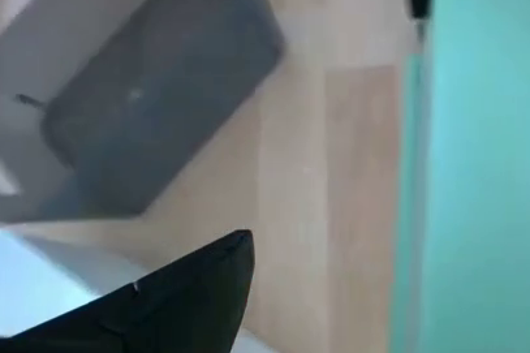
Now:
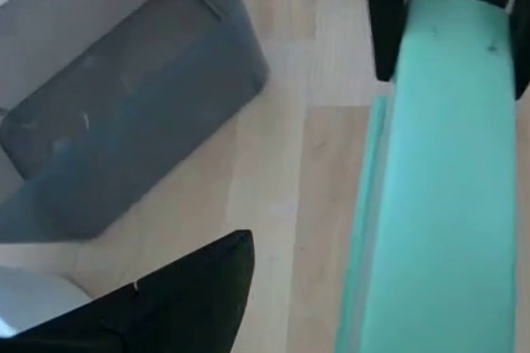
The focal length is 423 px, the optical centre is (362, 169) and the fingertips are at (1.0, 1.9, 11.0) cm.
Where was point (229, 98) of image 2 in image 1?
[249, 70]
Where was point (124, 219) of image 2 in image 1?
[165, 195]
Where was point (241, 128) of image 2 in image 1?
[265, 97]
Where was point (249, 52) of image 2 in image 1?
[265, 23]
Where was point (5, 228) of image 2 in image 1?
[60, 209]
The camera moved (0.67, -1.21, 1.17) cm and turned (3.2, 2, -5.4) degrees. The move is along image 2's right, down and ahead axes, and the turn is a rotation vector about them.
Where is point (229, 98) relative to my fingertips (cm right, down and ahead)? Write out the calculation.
In image 1: (249, 70)
Lens distortion: small
Corrected for the turn = (249, 70) rotated by (-3.2, -2, 5.4) degrees = (243, 83)
Parallax in y = 83 - 98 = -15 px
Pixels from centre = 83 - 169 = -86 px
Depth = (focal length * move down - pixels from centre * move ahead) / parallax = (423 * (-1.21) - (-86) * 1.17) / (-15) = (-511.83 - (-100.62)) / (-15) = -411.21 / (-15) = 27.4 cm
Right of the camera = (x - centre x) * depth / focal length = (229 - 362) * 27.4 / 423 = -8.6 cm
Down from the camera = (y - centre y) * depth / focal length = (98 - 169) * 27.4 / 423 = -4.6 cm
From the fingertips = (right, down, depth) - fingertips = (-8.6, -4.6, 27.4) - (1.0, 1.9, 11.0) = (-9.6, -6.5, 16.4) cm
Between the fingers? no
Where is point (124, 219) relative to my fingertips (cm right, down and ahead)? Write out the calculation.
In image 1: (165, 195)
Lens distortion: small
Corrected for the turn = (165, 195) rotated by (-3.2, -2, 5.4) degrees = (143, 200)
Parallax in x = 143 - 124 = 19 px
Pixels from centre = 143 - 362 = -219 px
Depth = (focal length * move right - pixels from centre * move ahead) / parallax = (423 * 0.67 - (-219) * 1.17) / 19 = (283.41 - (-256.23)) / 19 = 539.64 / 19 = 28.4 cm
Right of the camera ≈ -16.2 cm
Down from the camera ≈ 3.4 cm
From the fingertips = (right, down, depth) - fingertips = (-16.2, 3.4, 28.4) - (1.0, 1.9, 11.0) = (-17.2, 1.5, 17.4) cm
Between the fingers? no
